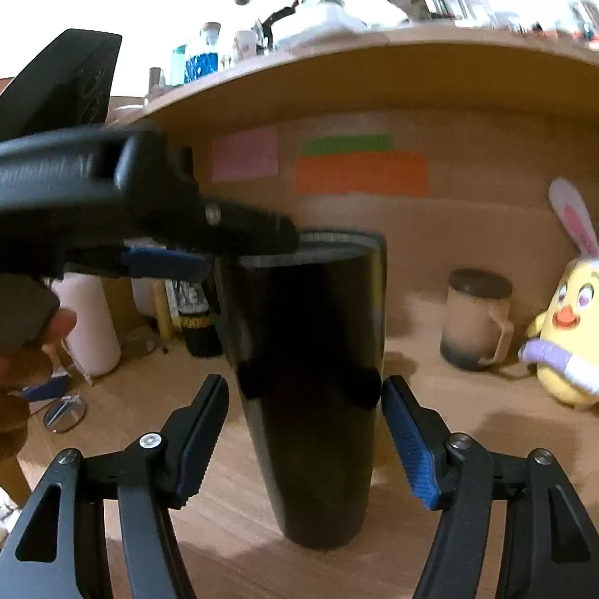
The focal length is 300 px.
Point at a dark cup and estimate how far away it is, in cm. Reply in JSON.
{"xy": [302, 316], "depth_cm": 8.9}
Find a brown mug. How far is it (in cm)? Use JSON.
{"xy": [478, 329], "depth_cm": 31.6}
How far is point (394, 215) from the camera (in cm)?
41.0
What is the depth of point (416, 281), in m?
0.428
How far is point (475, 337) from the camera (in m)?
0.322
